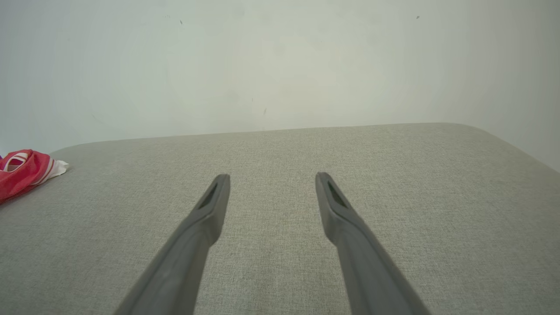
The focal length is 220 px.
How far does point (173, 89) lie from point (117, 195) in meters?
0.441

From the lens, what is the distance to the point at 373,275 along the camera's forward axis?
0.063 m

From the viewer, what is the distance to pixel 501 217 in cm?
21.6

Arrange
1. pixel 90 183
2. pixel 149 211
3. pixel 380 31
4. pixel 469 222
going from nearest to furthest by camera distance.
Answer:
pixel 469 222 → pixel 149 211 → pixel 90 183 → pixel 380 31

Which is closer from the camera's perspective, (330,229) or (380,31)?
(330,229)

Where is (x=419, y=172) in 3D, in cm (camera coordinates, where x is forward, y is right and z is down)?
(28.8, 18.6, -0.3)

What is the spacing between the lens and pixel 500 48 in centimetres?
49.3

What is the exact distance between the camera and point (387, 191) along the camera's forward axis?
260mm

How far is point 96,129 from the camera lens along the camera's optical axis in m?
0.726

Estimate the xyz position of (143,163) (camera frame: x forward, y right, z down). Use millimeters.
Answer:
(374, -241, -18)

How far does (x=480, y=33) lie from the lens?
48.4 cm

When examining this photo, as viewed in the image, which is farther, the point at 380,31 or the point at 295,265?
the point at 380,31

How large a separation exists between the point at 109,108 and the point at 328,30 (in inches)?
27.78

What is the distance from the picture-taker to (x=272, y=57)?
560mm

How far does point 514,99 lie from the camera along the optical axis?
0.541 m

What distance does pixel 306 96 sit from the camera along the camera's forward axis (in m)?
0.600

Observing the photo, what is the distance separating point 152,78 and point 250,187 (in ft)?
1.831

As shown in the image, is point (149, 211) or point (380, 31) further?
point (380, 31)

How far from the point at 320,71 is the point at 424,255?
20.03 inches

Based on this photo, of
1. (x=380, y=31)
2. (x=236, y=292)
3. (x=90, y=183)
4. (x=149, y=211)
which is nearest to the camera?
(x=236, y=292)

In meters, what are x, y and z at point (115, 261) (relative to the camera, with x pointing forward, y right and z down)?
(0.217, -0.171, 0.091)

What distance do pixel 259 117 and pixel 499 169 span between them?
0.538 metres

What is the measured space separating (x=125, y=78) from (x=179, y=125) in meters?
0.199
